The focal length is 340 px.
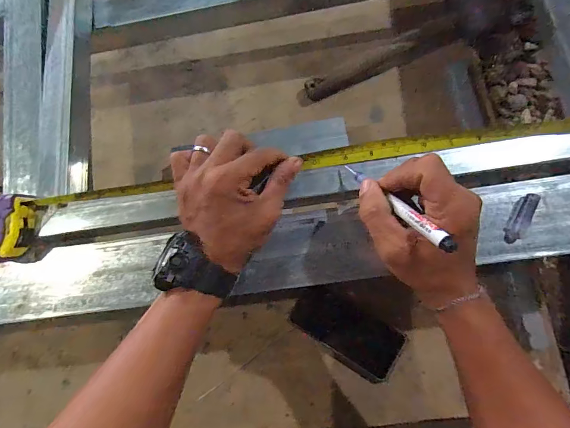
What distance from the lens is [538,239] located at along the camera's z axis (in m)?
0.326

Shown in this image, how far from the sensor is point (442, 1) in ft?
1.753

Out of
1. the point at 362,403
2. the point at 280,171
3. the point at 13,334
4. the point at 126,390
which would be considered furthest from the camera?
the point at 13,334

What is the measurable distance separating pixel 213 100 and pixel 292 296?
35.2 cm

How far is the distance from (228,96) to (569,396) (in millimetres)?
670

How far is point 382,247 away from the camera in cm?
26.8

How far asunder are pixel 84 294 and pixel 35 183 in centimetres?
13.6

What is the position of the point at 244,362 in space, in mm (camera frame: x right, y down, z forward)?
(-62, 225, 519)

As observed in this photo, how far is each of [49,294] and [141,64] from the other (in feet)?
1.419

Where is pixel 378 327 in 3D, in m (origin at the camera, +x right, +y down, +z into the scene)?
(0.135, 0.163, 0.503)

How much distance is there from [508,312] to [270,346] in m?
0.345

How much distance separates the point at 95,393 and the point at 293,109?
466mm

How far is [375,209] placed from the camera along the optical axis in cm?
26.8

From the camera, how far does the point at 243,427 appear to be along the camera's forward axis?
51.6 cm

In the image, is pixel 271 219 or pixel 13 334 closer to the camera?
pixel 271 219

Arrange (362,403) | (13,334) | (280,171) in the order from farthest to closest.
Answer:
(13,334), (362,403), (280,171)

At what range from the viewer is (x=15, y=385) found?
0.553 m

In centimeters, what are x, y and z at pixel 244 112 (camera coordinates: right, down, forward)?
(-6.9, -17.4, 56.3)

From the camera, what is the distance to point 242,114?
1.850ft

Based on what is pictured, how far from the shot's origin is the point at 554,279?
1.720ft

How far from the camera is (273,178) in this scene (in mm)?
311

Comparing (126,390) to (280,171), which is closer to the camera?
(126,390)

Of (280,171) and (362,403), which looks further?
(362,403)
